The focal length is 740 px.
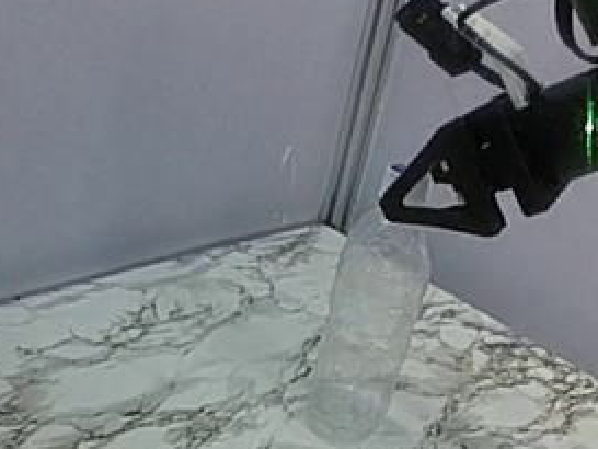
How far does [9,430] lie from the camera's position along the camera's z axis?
0.485 metres

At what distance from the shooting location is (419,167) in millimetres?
433

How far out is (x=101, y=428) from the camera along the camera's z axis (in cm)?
50.8

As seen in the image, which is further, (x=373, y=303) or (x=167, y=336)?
(x=167, y=336)

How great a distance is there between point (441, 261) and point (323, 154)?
0.202 meters

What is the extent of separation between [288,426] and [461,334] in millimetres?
272

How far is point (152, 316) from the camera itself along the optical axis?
0.664 meters

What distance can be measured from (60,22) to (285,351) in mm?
353

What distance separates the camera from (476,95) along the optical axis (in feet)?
2.798

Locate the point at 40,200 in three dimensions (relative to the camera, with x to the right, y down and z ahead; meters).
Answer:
(-0.239, -0.027, 0.663)

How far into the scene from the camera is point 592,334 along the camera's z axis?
0.787m

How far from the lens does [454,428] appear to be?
0.594 metres

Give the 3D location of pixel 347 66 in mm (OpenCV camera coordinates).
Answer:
(60, -198, 916)

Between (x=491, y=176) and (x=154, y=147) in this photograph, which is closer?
(x=491, y=176)

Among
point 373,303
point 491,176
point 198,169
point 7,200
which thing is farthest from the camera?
point 198,169

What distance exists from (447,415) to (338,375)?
5.22 inches

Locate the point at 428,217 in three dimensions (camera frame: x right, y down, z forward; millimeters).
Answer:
(76, -5, 436)

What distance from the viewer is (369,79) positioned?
929 millimetres

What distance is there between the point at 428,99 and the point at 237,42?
0.260 metres

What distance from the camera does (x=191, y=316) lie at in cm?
67.8

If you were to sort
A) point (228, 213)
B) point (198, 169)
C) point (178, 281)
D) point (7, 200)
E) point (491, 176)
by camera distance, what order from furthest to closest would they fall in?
point (228, 213) > point (198, 169) > point (178, 281) > point (7, 200) > point (491, 176)

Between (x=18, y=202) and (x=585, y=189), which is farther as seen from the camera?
(x=585, y=189)

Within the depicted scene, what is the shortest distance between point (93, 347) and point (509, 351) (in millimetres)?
417
